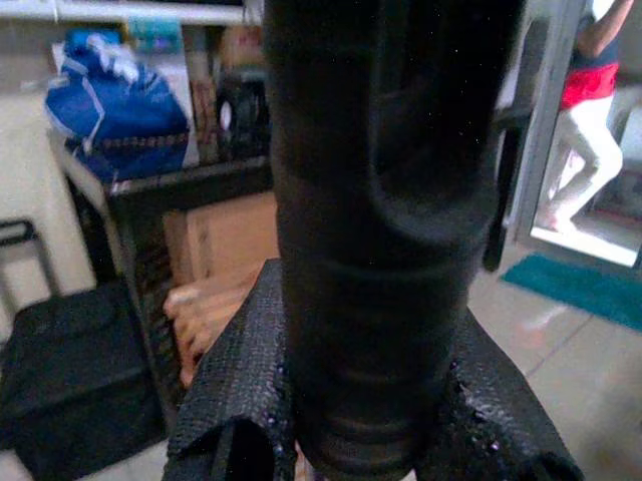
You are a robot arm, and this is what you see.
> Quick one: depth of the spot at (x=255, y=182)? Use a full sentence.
Relative to the camera, the spot at (x=255, y=182) sits at a depth of 86.7 cm.
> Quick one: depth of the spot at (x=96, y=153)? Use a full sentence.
Relative to the camera, the spot at (x=96, y=153) sits at a depth of 91.6 cm.
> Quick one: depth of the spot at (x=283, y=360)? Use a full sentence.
Relative to the camera, the spot at (x=283, y=360) sits at a depth of 6.3 cm.
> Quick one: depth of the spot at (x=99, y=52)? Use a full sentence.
Relative to the camera, the spot at (x=99, y=52) sits at a depth of 104.5 cm.
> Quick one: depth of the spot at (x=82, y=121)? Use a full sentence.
Relative to the camera, the spot at (x=82, y=121) sits at a depth of 96.1 cm.
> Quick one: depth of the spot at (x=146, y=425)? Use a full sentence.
Relative to the camera, the spot at (x=146, y=425) sits at a depth of 98.7 cm.
